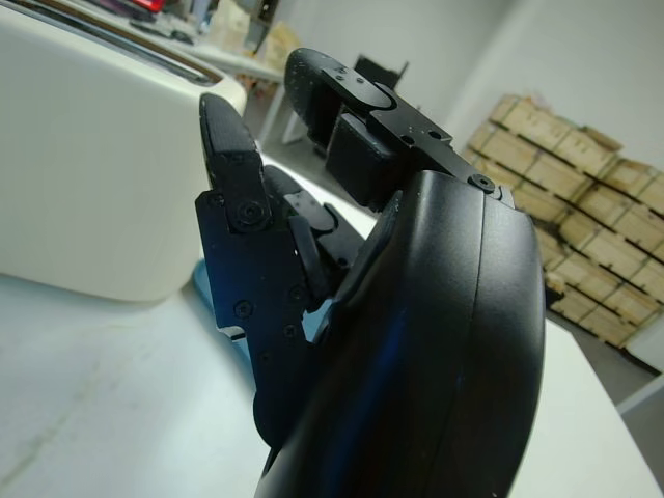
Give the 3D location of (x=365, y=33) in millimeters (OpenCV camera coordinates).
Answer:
(541, -2522, 3732)

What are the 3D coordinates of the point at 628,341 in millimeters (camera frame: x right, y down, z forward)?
(2841, 909, 2801)

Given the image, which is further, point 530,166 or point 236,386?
point 530,166

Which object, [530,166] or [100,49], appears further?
[530,166]

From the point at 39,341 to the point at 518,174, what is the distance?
3.438m

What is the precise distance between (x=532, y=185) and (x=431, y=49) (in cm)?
187.7

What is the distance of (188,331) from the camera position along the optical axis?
23.4 cm

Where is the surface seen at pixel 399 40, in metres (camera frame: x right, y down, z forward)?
(0.916, -2.339, 3.585)

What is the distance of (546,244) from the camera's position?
113.07 inches

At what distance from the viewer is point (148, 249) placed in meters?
0.201

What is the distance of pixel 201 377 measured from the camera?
21.2 centimetres

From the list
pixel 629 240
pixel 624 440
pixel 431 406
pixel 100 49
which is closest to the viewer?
pixel 431 406

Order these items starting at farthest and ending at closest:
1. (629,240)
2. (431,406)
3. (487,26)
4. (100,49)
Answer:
(487,26) → (629,240) → (100,49) → (431,406)

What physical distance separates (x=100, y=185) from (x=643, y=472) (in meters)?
0.631

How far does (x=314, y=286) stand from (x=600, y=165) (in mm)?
3563

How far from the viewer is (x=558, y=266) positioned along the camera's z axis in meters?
2.852

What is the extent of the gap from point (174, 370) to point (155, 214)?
104 mm

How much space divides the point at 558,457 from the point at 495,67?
359.4cm

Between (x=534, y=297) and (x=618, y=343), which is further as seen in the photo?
(x=618, y=343)

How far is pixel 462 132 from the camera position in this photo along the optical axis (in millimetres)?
3254

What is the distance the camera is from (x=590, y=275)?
275.8 cm

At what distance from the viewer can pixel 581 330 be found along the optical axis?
2.887 meters

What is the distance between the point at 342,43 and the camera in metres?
3.858
